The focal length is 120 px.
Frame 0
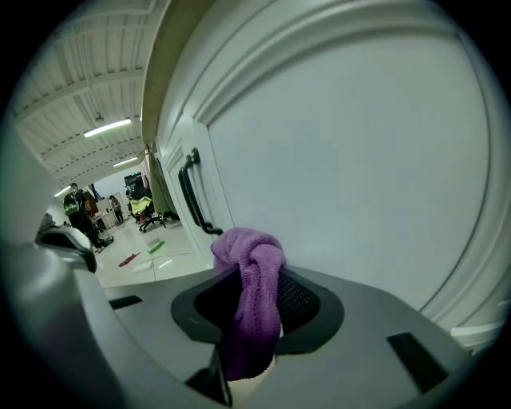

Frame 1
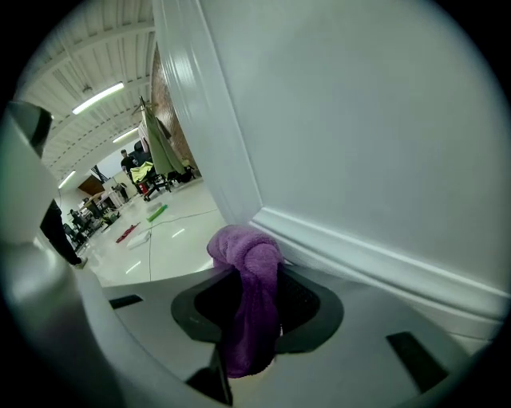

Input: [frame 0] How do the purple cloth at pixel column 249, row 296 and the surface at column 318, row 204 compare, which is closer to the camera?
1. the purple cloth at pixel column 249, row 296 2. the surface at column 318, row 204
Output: 2
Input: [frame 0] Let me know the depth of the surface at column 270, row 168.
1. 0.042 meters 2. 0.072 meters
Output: 2
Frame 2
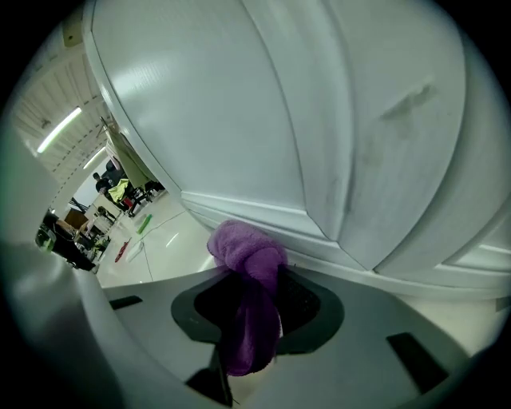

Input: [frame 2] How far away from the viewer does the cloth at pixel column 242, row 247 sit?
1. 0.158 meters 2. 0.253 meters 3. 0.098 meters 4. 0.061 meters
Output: 3
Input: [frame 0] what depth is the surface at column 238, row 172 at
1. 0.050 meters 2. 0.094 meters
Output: 2
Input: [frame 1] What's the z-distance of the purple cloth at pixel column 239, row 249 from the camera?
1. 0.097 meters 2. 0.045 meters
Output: 1
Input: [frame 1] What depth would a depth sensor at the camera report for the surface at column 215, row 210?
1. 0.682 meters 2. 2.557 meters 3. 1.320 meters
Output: 1
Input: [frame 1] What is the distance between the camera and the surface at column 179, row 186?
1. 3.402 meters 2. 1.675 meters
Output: 2
